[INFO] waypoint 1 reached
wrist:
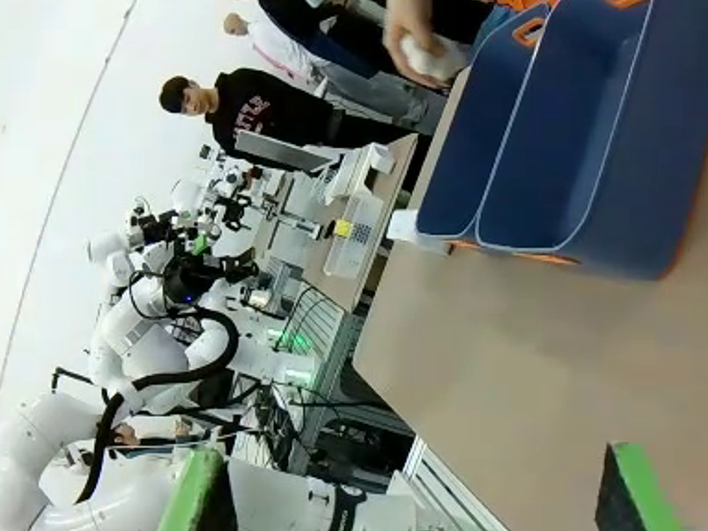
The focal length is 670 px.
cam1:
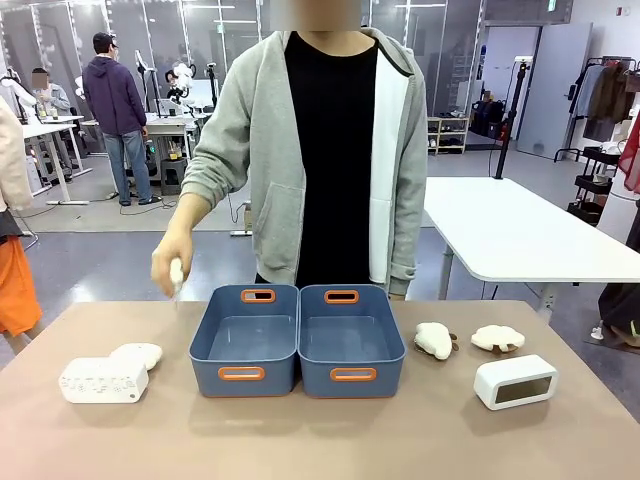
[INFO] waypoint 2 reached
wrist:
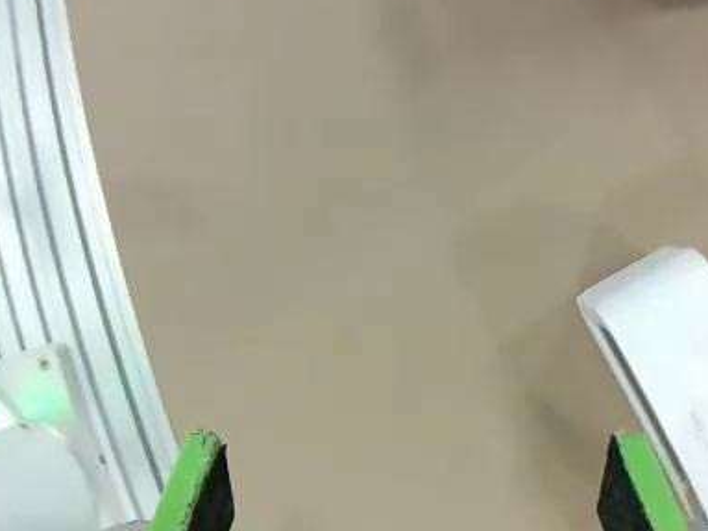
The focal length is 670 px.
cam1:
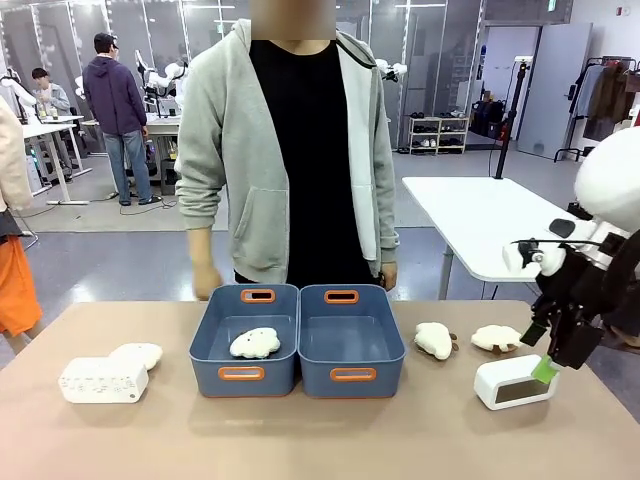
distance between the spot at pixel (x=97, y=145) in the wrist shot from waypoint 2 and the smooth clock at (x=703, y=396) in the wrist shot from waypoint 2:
12.4 in.
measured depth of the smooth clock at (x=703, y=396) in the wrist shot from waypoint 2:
8.8 in.
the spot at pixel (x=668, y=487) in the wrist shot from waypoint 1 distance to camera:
15.3 in.
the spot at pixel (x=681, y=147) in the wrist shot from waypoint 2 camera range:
11.3 in.
